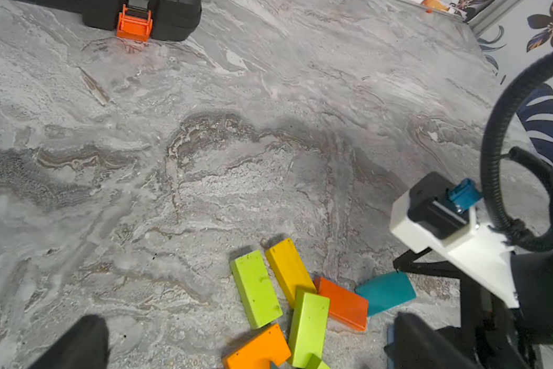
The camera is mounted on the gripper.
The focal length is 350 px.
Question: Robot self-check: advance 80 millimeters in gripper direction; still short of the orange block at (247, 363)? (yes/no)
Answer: Yes.

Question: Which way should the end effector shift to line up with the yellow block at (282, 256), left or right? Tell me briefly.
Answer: From what I can see, right.

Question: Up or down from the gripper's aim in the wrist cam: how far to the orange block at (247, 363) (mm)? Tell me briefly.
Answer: 218 millimeters down in the tool frame.

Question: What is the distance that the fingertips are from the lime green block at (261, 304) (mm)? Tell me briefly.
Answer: Around 264 millimeters to the lime green block at (261, 304).

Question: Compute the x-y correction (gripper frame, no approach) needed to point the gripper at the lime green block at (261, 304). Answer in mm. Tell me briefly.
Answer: Move 9 millimeters right and 201 millimeters down.

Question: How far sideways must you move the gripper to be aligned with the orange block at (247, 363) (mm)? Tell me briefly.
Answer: Close to 4 millimeters left.

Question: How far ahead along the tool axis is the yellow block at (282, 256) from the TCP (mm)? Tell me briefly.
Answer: That'd be 213 millimeters.

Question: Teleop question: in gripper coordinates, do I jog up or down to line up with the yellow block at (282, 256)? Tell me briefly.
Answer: Shift down.

